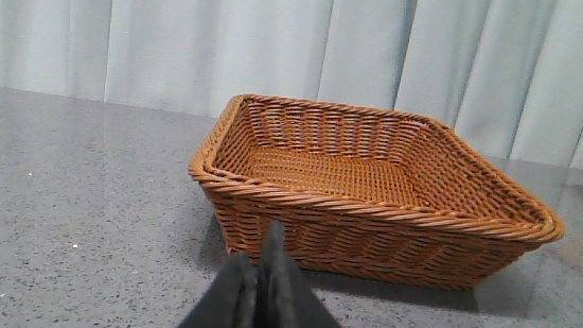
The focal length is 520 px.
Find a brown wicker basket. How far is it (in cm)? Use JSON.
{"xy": [380, 213], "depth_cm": 30.5}
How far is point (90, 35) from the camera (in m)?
0.76
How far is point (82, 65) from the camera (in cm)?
77.3
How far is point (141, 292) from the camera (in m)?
0.31
